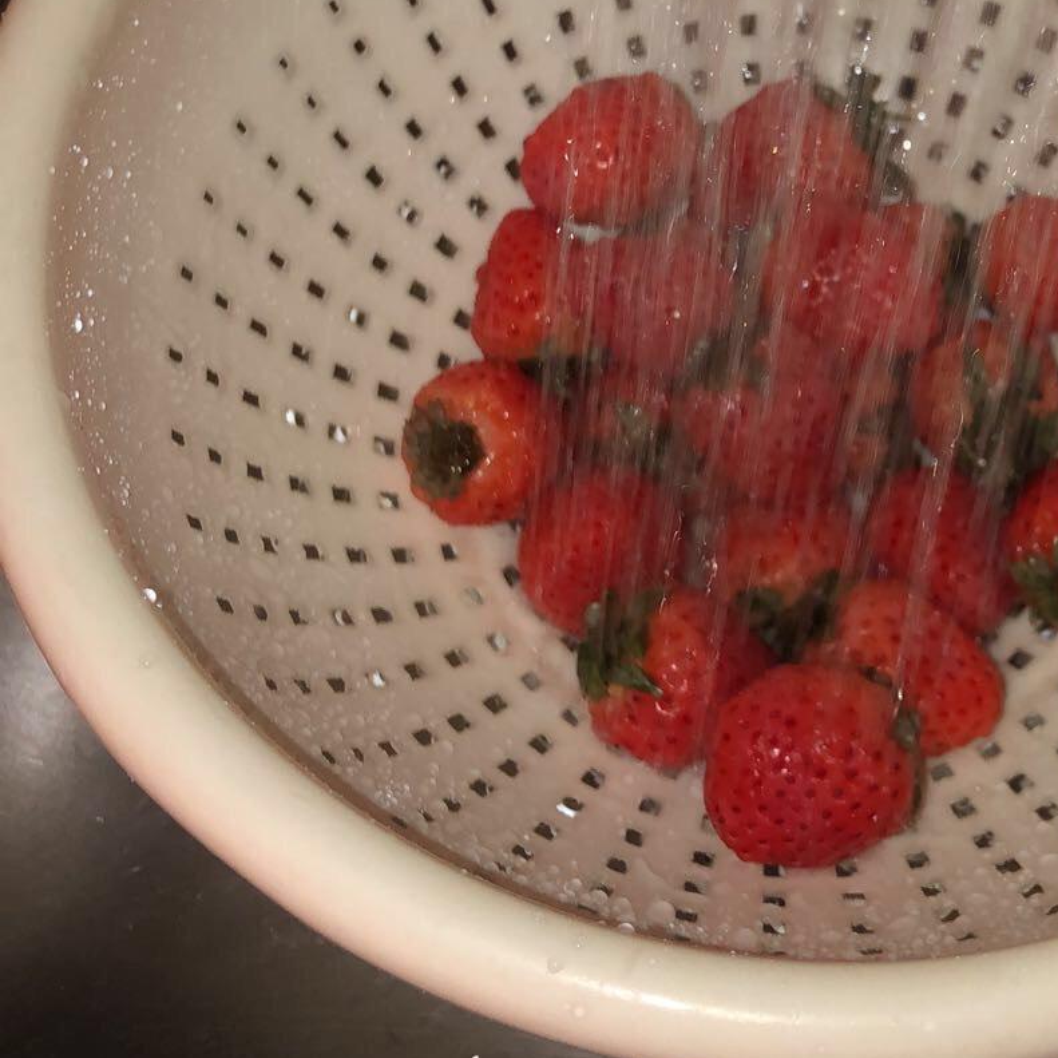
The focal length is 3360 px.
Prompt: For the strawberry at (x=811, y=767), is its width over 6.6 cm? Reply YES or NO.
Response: NO

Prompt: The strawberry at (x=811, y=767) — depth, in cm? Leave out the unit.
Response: 49.7

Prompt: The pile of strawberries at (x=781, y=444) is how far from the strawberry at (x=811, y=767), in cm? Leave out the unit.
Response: 6.5

